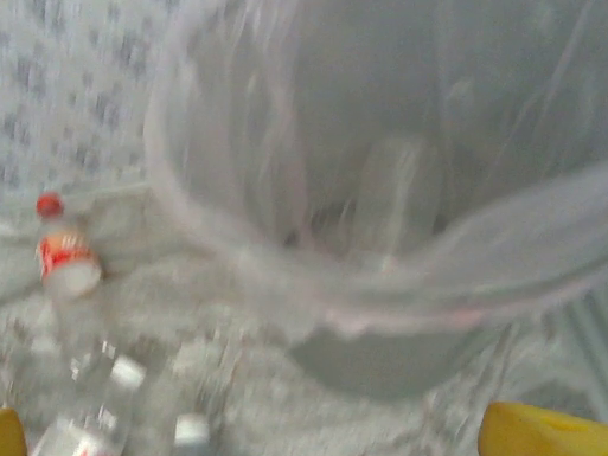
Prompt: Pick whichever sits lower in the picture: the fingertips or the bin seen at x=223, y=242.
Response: The fingertips.

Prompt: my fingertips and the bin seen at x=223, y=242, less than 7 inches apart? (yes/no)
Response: Yes.

